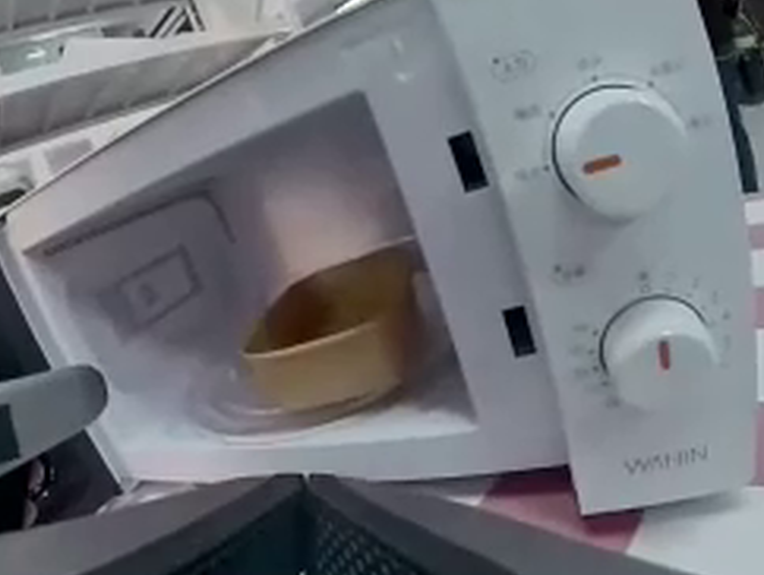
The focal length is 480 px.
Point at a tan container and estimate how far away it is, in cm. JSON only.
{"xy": [339, 339], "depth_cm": 27.0}
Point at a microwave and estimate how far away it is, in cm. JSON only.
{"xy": [516, 118], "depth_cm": 14.5}
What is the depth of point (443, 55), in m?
0.175
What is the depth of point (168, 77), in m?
1.609
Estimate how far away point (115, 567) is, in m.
0.063
